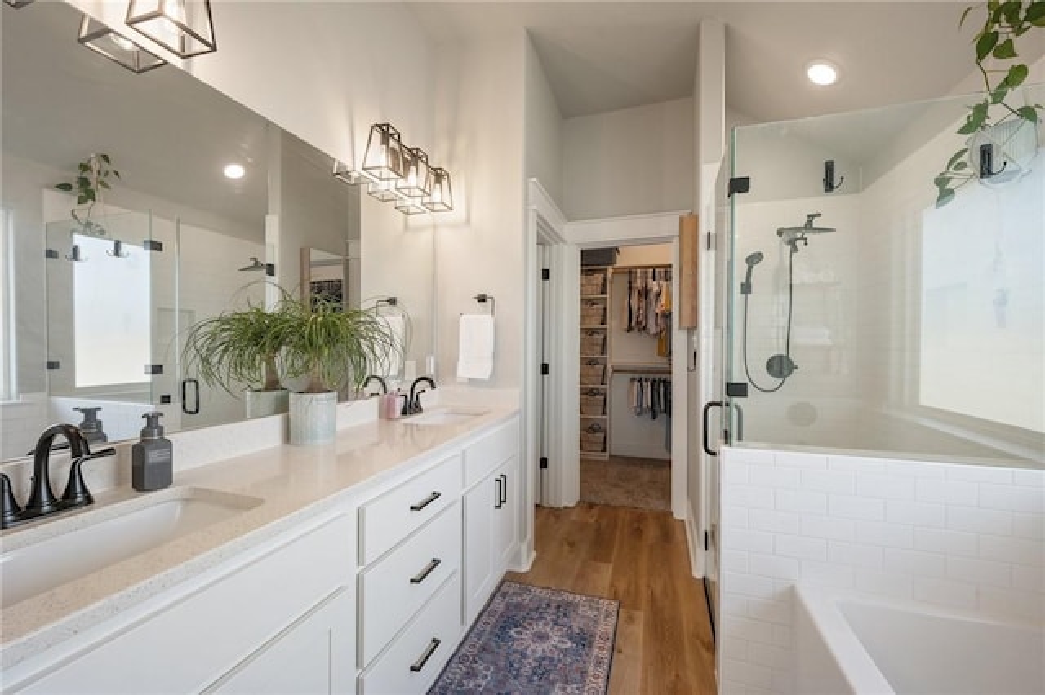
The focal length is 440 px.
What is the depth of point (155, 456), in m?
1.07
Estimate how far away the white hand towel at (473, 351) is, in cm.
251.8
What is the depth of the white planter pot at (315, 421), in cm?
154.6
